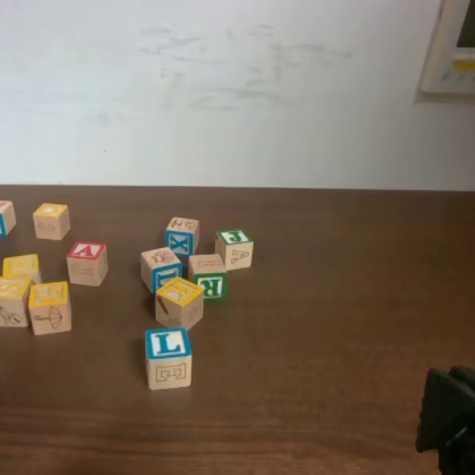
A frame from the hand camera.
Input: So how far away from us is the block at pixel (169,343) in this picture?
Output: Approximately 30.4 cm.
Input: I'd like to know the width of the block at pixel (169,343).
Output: Approximately 3.1 cm.
